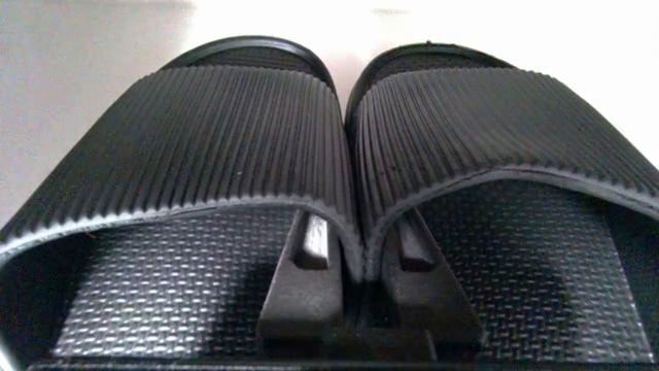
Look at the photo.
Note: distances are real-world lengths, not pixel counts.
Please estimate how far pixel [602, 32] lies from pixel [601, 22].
8 mm.
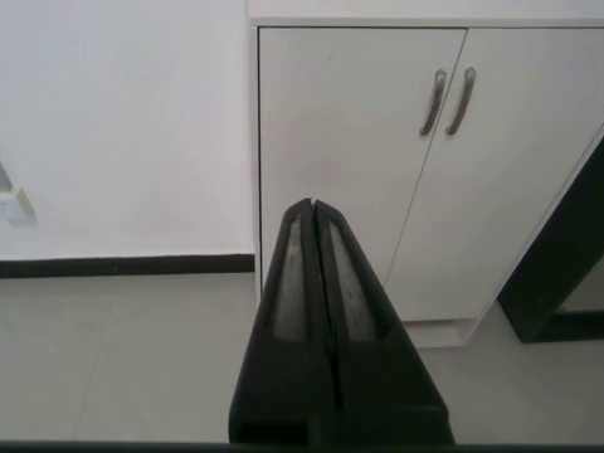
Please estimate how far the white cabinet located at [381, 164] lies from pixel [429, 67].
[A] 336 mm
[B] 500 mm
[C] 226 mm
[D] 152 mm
D
